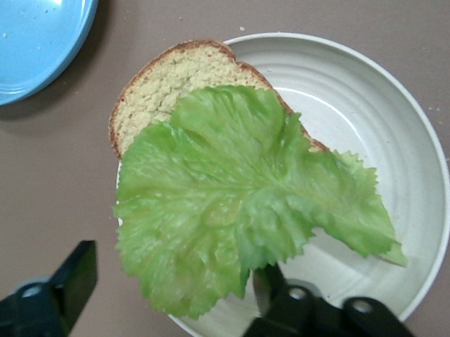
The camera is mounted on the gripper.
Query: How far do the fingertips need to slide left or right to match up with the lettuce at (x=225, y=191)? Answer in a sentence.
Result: Measured sideways from the fingers, the position of the lettuce at (x=225, y=191) is 2.1 cm right.
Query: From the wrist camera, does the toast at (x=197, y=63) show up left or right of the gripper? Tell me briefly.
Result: Measured against the claw, the toast at (x=197, y=63) lies right.
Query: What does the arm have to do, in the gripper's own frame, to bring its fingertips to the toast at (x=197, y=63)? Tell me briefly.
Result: It's 1.1 cm right, 10.0 cm up and 5.8 cm forward.
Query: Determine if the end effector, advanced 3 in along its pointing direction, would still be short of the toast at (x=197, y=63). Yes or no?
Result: No.
